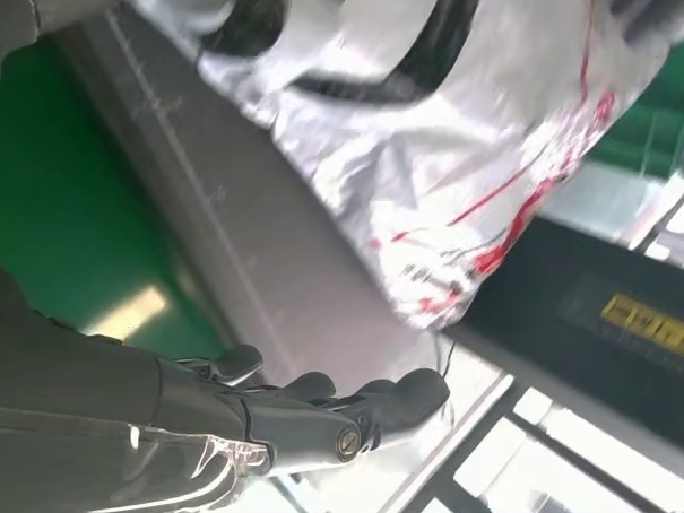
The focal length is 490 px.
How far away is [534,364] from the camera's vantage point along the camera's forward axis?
1.087 ft

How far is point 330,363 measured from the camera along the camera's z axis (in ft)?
1.112

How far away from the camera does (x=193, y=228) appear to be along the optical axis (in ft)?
0.734

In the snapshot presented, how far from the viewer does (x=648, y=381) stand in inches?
11.93
